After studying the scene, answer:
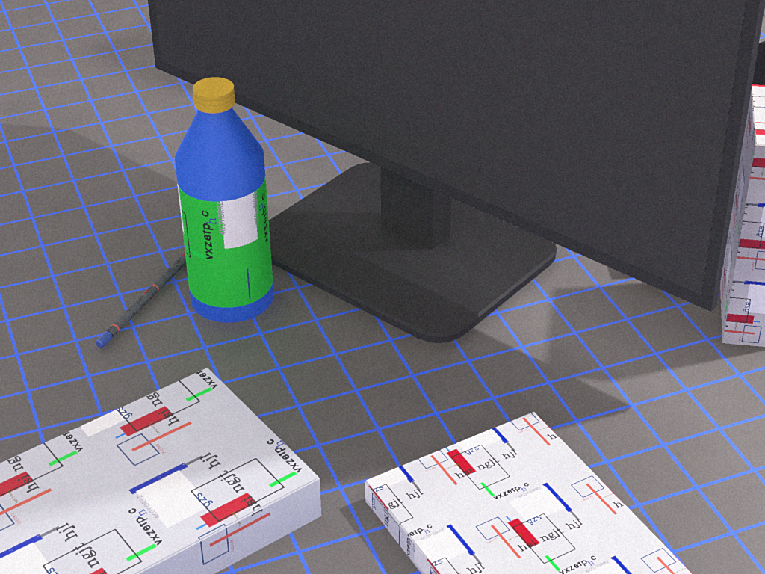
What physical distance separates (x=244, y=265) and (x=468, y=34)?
24.6cm

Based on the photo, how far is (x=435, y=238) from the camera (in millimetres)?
1216

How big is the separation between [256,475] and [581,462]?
0.22 m

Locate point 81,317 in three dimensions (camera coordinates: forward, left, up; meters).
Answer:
(1.168, 0.240, -0.024)

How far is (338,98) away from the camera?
119.0 cm

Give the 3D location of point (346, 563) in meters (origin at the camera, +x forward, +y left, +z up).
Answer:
(0.959, 0.024, -0.180)

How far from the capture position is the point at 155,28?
130.5cm

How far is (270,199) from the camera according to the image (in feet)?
4.26

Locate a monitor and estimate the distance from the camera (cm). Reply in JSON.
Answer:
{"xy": [492, 134], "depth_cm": 109.6}

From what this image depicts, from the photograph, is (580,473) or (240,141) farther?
(240,141)

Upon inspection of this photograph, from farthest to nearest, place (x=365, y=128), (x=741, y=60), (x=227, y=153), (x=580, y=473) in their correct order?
1. (x=365, y=128)
2. (x=227, y=153)
3. (x=580, y=473)
4. (x=741, y=60)

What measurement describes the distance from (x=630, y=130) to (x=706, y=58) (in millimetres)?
87

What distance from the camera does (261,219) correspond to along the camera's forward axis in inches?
44.24

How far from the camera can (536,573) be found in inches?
36.35

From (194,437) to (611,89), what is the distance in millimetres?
371

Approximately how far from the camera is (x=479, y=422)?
1065mm

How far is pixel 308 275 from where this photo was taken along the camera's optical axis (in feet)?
3.92

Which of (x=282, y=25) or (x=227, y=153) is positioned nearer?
(x=227, y=153)
